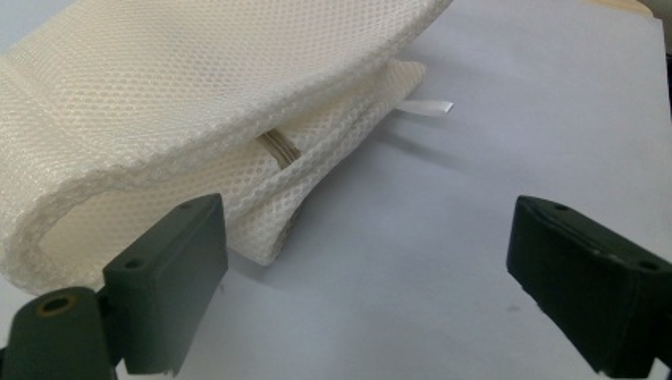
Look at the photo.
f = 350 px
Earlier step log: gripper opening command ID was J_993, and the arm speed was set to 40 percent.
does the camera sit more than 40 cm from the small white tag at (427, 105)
No.

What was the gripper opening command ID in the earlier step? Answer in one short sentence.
The gripper opening command ID was J_993.

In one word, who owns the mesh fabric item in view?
Unknown

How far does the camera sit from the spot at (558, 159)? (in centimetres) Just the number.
21

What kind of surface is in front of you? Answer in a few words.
A plain, light grey-white surface

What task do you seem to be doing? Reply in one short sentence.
I seem to be handling or folding a piece of white mesh fabric.

